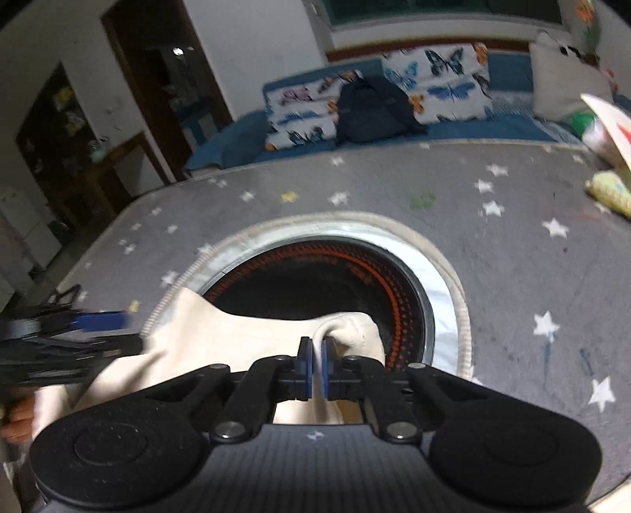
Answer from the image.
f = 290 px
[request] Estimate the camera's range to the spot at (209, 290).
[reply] Around 303 mm.
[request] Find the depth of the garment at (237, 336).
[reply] Around 233 mm.
